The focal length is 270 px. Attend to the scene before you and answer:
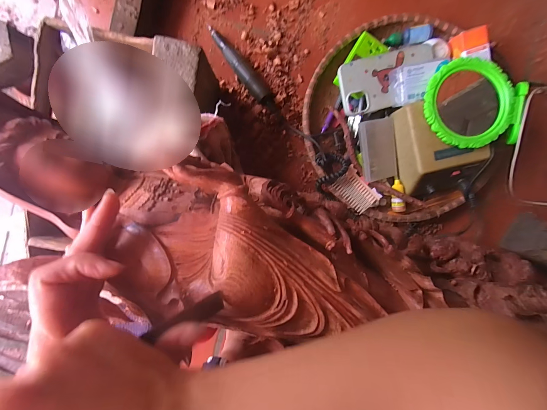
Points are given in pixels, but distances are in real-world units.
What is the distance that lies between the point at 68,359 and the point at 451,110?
1458mm

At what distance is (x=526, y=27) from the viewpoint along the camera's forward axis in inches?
17.64

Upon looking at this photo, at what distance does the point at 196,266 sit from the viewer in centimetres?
19.6

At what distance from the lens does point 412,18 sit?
433 mm

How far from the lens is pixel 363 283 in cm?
24.5

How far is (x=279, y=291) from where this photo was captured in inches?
7.84

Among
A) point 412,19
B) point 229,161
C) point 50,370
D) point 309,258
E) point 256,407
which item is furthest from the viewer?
point 412,19

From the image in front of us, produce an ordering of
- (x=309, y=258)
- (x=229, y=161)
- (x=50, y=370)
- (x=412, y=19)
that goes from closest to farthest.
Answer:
(x=50, y=370) < (x=309, y=258) < (x=229, y=161) < (x=412, y=19)

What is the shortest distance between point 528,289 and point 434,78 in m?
0.293

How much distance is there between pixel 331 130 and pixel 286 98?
0.095 metres

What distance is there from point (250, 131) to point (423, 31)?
324mm

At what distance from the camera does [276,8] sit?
0.455m

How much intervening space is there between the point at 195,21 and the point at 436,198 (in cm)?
51.5

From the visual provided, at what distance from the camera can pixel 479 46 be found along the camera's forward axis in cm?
40.0

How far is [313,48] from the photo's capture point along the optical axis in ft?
1.514

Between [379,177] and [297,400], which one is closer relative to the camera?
[297,400]

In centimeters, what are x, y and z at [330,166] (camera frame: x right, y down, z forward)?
(9.7, -6.5, 45.2)

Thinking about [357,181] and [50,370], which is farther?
[357,181]

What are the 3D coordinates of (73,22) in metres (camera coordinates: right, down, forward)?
(-0.249, -0.227, 0.332)

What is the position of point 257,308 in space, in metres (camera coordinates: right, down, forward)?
(-0.012, 0.077, 0.198)

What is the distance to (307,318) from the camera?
216mm

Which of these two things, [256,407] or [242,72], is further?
[242,72]

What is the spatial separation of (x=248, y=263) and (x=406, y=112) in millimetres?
353
